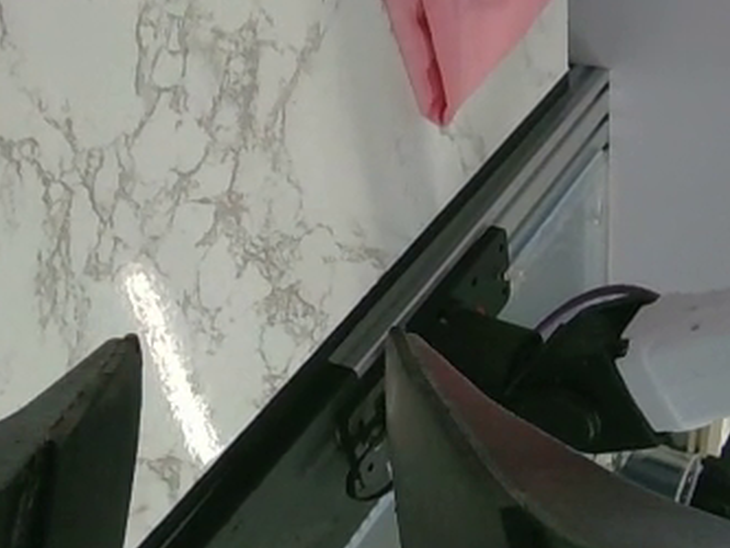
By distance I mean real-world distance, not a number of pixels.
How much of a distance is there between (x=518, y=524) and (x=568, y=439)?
428 millimetres

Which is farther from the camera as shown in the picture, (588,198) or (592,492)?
(588,198)

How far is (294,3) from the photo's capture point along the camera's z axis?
0.378 metres

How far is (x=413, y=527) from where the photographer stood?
0.123 metres

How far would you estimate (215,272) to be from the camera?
38.3cm

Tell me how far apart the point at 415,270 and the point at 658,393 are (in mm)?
158

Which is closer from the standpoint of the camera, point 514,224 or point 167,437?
point 167,437

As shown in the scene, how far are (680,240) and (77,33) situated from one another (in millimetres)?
649

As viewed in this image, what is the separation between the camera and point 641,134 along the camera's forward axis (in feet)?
2.499

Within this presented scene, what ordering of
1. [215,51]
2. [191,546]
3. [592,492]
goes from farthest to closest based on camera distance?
[191,546] → [215,51] → [592,492]

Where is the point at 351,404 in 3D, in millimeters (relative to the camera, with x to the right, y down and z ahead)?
(-9, 76, 506)

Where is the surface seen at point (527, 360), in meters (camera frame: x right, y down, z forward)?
(0.092, 0.050, 0.512)

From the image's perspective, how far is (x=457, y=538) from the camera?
0.317 feet

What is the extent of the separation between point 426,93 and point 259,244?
144mm

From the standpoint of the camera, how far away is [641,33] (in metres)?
0.702

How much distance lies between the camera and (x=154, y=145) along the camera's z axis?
1.084ft

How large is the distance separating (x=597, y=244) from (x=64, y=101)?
62.1 centimetres

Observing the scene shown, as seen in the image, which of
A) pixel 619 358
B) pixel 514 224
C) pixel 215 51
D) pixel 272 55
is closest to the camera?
pixel 215 51

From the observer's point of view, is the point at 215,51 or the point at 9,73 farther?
the point at 215,51

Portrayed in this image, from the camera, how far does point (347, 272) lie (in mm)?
478

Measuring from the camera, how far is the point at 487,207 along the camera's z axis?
599mm

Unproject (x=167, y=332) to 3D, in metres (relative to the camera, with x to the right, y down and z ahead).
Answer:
(-0.085, 0.025, 0.366)

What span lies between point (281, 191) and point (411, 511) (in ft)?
0.966
